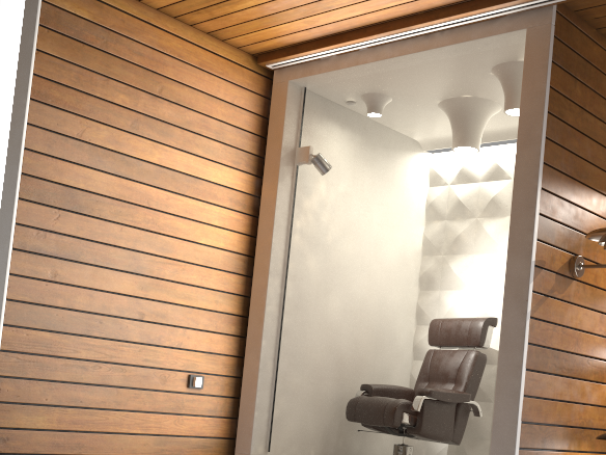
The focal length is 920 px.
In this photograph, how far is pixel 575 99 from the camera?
5120 millimetres

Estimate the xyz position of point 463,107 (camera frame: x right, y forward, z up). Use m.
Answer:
(1.05, 6.22, 0.78)

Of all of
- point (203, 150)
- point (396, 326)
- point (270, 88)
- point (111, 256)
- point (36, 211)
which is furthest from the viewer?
point (396, 326)

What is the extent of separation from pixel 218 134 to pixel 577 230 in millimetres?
2288

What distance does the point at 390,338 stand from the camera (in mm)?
6896

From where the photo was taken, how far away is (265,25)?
5.71m

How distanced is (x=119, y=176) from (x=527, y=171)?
2.28m

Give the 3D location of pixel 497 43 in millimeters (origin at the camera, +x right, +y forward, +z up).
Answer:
(1074, 5263, 1007)

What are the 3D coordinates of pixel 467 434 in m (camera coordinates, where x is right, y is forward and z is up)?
(1.21, 6.64, -1.51)

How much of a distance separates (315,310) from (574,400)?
1928 mm

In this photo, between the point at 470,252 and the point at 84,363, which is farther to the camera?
the point at 470,252

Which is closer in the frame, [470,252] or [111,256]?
[111,256]

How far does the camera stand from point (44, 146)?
5.00 meters

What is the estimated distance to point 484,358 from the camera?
6184mm

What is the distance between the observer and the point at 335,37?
5.74 meters

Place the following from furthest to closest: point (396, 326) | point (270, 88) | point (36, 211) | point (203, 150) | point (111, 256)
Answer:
point (396, 326), point (270, 88), point (203, 150), point (111, 256), point (36, 211)

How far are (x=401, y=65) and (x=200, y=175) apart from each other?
1393 mm

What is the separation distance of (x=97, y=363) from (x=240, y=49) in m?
2.28

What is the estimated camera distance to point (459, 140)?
6.24 meters

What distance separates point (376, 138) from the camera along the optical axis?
6864mm

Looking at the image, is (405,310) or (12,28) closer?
(12,28)

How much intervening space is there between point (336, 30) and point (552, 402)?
8.28ft

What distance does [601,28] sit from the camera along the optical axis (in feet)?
17.4
